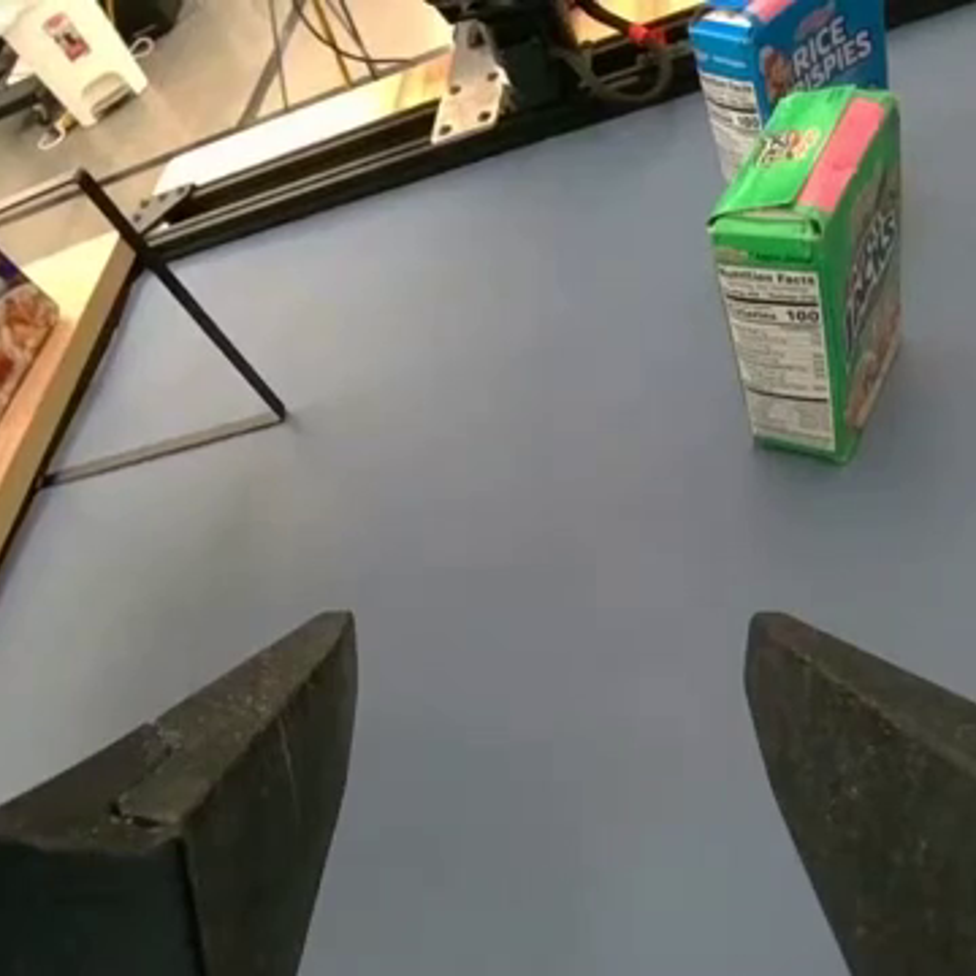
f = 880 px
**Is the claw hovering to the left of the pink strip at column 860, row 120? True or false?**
true

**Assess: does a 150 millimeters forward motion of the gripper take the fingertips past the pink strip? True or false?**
false

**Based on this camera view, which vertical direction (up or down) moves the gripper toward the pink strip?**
up

